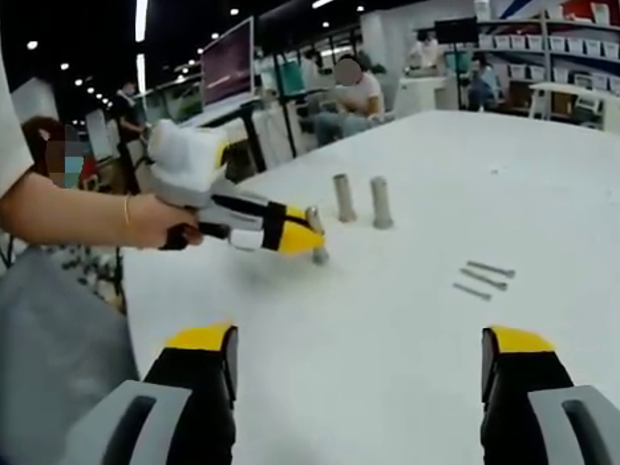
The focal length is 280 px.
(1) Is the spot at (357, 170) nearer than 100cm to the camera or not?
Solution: yes
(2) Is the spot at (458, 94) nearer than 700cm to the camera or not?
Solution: yes
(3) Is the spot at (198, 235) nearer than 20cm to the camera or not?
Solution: no
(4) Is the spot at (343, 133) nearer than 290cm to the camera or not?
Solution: yes
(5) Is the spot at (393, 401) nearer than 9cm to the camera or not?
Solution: no
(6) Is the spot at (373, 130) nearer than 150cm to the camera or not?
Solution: yes
